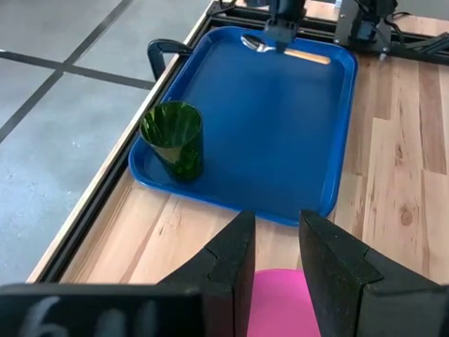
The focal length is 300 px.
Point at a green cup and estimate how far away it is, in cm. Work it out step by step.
Pixel: (172, 121)
Edge pixels: (171, 101), (171, 177)
Apparent size = 177 − 101 = 76 px
Actual size ≈ 12.0 cm
Distance from the camera = focal length × actual size ÷ apparent size = 300 × 12.0 ÷ 76 = 47.4 cm
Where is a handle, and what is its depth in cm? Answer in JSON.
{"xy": [162, 46], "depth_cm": 65.5}
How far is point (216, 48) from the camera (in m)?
0.713
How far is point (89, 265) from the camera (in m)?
0.440
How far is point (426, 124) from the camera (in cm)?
58.9
